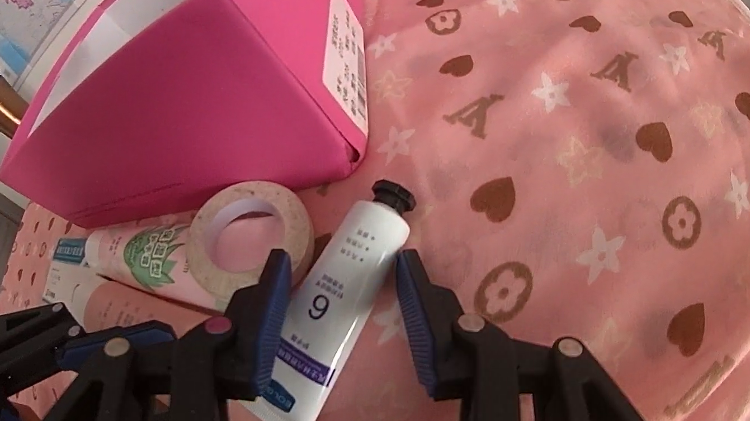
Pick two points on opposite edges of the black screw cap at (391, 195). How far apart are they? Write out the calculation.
Actual size ~ 1.8 cm
Opposite edges: (373, 186), (414, 207)
Apparent size = sqrt((414 - 373)**2 + (207 - 186)**2) = 46 px
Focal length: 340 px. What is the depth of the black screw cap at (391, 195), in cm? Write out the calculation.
Distance = focal length * actual size / apparent size = 340 * 1.8 / 46 = 13.3 cm
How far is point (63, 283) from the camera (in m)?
0.201
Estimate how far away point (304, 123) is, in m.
0.124
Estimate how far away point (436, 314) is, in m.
0.081
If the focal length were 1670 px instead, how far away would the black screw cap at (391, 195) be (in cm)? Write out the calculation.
Distance = focal length * actual size / apparent size = 1670 * 1.8 / 46 = 65.3 cm
